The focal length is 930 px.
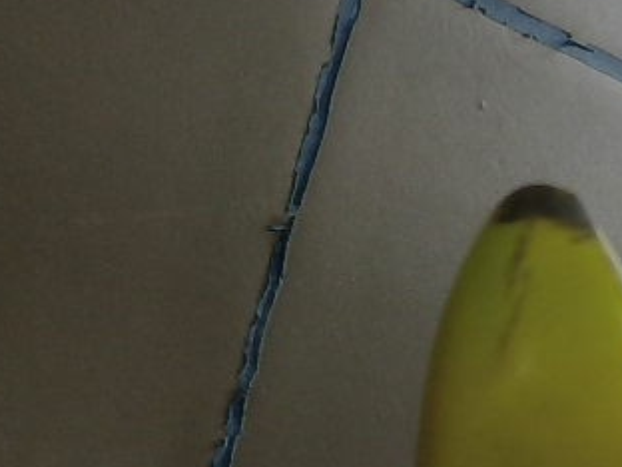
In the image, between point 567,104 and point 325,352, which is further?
point 567,104

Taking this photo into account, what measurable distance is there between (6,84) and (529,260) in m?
0.20

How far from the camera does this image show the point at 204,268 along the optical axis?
33.0 cm

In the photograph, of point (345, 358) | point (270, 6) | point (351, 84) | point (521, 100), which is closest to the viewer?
point (270, 6)

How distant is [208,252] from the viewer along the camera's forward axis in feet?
1.08

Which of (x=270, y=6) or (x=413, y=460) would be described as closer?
(x=270, y=6)

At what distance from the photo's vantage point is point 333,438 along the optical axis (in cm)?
38.0

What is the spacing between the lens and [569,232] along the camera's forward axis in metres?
0.14

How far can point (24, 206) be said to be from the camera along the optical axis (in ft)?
0.96

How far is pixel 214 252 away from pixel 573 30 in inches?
7.95

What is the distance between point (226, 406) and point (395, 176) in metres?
0.11

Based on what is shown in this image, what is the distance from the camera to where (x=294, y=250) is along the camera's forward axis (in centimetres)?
35.1

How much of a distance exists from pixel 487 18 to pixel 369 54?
64mm

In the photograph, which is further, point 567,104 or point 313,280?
point 567,104

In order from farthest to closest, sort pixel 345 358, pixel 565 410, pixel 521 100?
pixel 521 100
pixel 345 358
pixel 565 410

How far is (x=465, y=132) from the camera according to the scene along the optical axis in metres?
0.39

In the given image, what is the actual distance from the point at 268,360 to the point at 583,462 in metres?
0.25

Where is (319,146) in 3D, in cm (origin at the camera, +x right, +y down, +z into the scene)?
(0.3, -3.2, 34.8)

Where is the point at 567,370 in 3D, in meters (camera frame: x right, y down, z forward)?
(0.031, 0.017, 0.113)

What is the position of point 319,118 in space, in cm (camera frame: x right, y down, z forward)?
(0.3, -4.3, 34.5)

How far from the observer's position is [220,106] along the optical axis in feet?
1.05

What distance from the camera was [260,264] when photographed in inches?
13.52

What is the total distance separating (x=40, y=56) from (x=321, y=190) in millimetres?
114
